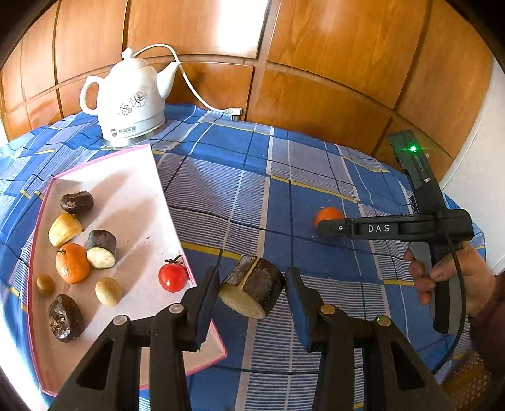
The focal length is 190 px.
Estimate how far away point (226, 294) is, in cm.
11.0
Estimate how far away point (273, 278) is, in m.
0.109
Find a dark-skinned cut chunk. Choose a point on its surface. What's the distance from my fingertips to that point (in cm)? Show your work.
Where the fingertips would meet: at (251, 271), depth ≈ 13.1 cm
Dark-skinned cut chunk: at (252, 289), depth ≈ 10.0 cm
Ahead = object depth − fingertip depth = 10.0 − 13.1 = -3.1 cm
Right of the fingertips ≈ 0.1 cm
Down from the fingertips ≈ 0.3 cm
Total distance = √(ahead² + right² + down²) = √((-3.1)² + 0.1² + 0.3²) = 3.1 cm
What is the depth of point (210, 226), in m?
0.216
